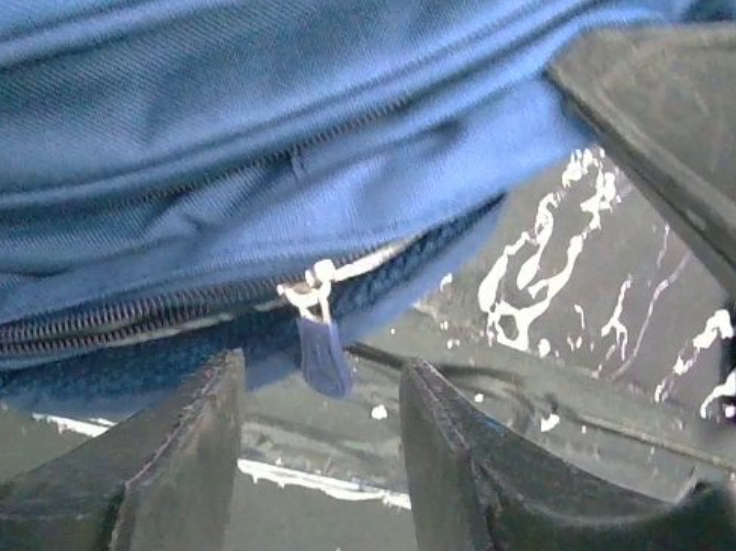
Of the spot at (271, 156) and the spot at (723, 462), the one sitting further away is the spot at (723, 462).
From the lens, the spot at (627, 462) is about 377 mm away.
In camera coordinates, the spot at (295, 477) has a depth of 300 mm.
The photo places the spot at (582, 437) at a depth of 358 mm.
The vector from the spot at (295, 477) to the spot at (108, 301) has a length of 183 mm.
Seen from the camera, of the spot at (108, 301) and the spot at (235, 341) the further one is the spot at (235, 341).
